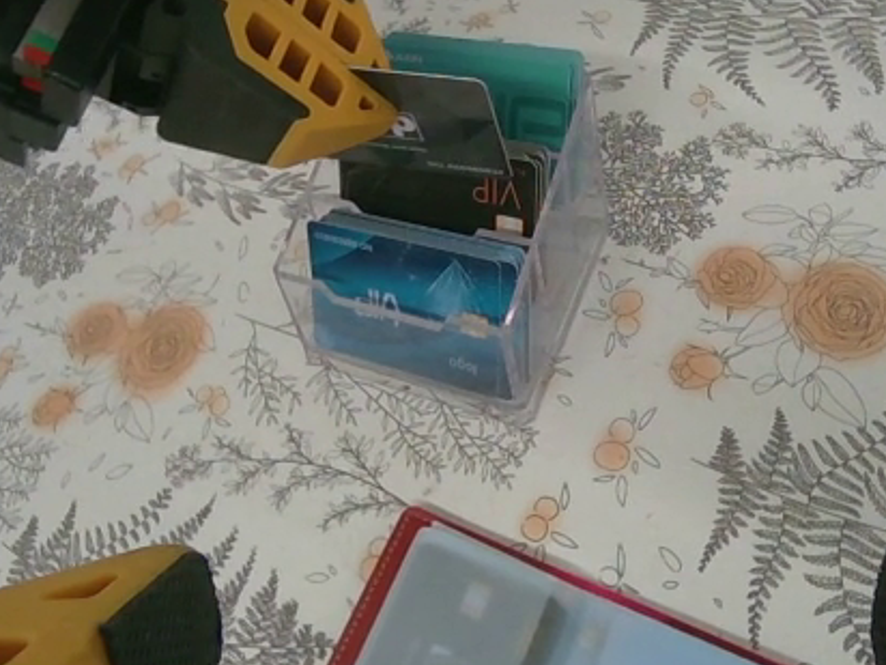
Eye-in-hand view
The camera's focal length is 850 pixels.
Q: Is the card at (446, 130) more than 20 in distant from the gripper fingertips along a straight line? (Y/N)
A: N
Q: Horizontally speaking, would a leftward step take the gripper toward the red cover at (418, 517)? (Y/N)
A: Y
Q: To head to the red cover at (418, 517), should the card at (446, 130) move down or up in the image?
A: down
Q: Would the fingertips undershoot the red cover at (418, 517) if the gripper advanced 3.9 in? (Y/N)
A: Y
